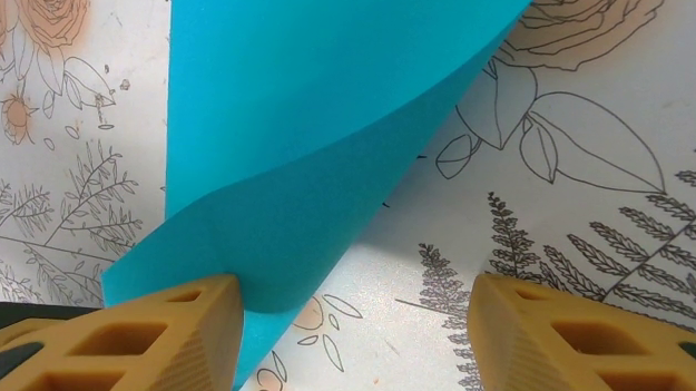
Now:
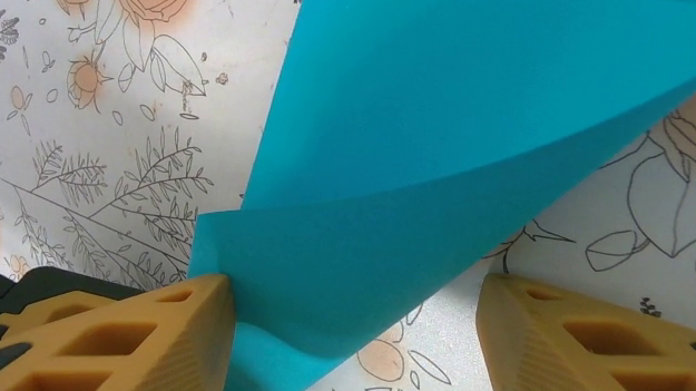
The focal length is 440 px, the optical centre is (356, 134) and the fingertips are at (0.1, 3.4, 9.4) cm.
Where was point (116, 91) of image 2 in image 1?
[43, 120]
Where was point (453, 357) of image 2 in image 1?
[359, 291]
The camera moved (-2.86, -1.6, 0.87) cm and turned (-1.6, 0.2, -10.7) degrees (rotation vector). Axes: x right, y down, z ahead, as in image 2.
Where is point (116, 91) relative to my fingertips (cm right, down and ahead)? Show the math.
Match in image 1: (43, 120)
Lens distortion: small
With the camera's turn undone = (43, 120) rotated by (1.6, -0.2, 10.7) degrees = (49, 49)
Parallax in x = 49 − 116 = -67 px
Pixels from centre = 49 − 356 = -307 px
Depth = (focal length × move right − pixels from centre × move ahead) / parallax = (440 × (-2.86) − (-307) × 0.87) / (-67) = (-1258.4 − (-267.09)) / (-67) = -991.31 / (-67) = 14.8 cm
Right of the camera = (x − centre x) × depth / focal length = (116 − 356) × 14.8 / 440 = -8.1 cm
Down from the camera = (y − centre y) × depth / focal length = (91 − 134) × 14.8 / 440 = -1.4 cm
From the fingertips = (right, down, depth) − fingertips = (-8.1, -1.4, 14.8) − (0.1, 3.4, 9.4) = (-8.2, -4.8, 5.4) cm
Between the fingers? no
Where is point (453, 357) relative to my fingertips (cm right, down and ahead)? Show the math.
Match in image 1: (359, 291)
Lens distortion: small
With the camera's turn undone = (359, 291) rotated by (1.6, -0.2, 10.7) degrees = (330, 275)
Parallax in x = 330 − 453 = -123 px
Pixels from centre = 330 − 356 = -26 px
Depth = (focal length × move right − pixels from centre × move ahead) / parallax = (440 × (-2.86) − (-26) × 0.87) / (-123) = (-1258.4 − (-22.62)) / (-123) = -1235.78 / (-123) = 10.0 cm
Right of the camera = (x − centre x) × depth / focal length = (453 − 356) × 10.0 / 440 = 2.2 cm
Down from the camera = (y − centre y) × depth / focal length = (357 − 134) × 10.0 / 440 = 5.1 cm
From the fingertips = (right, down, depth) − fingertips = (2.2, 5.1, 10.0) − (0.1, 3.4, 9.4) = (2.1, 1.7, 0.6) cm
Between the fingers? no
